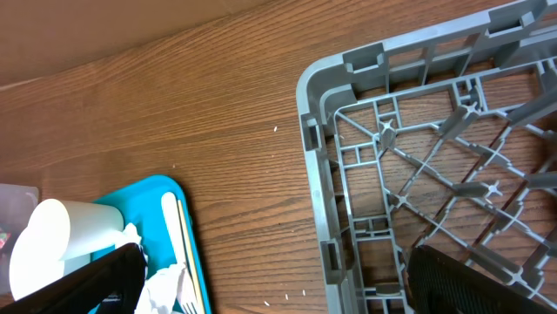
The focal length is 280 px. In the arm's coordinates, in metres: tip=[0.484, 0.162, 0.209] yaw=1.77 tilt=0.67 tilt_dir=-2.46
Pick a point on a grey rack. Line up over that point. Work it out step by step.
Grey rack: at (507, 35)
Spot straight below the gripper: (332, 227)
Error right in the picture ≈ 0.120 m
Error up in the picture ≈ 0.132 m
Picture right, in the arm's axes = (cos(yaw), sin(yaw)) = (cos(1.77), sin(1.77)) = (-0.198, 0.980)
Picture up, in the arm's axes = (-sin(yaw), cos(yaw)) = (-0.980, -0.198)
Move = error right × picture right + error up × picture up = 0.120 × (-0.198, 0.980) + 0.132 × (-0.980, -0.198) = (-0.153, 0.091) m
Target = tip + move = (0.484, 0.162) + (-0.153, 0.091) = (0.331, 0.253) m
Length of the move = √((-0.153)² + 0.091²) = 0.178 m
Lined up to begin with (within 0.02 m)? 0.178 ≥ 0.02, so no
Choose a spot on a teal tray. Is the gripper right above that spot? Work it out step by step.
Teal tray: at (136, 199)
Spot straight below the gripper: (332, 227)
Error right in the picture ≈ -0.292 m
Error up in the picture ≈ 0.018 m
Picture right, in the arm's axes = (cos(yaw), sin(yaw)) = (cos(1.77), sin(1.77)) = (-0.198, 0.980)
Picture up, in the arm's axes = (-sin(yaw), cos(yaw)) = (-0.980, -0.198)
Move = error right × picture right + error up × picture up = -0.292 × (-0.198, 0.980) + 0.018 × (-0.980, -0.198) = (0.040, -0.290) m
Target = tip + move = (0.484, 0.162) + (0.040, -0.290) = (0.524, -0.128) m
Length of the move = √(0.040² + (-0.290)²) = 0.293 m
Lined up (within 0.02 m)? 0.293 ≥ 0.02, so no
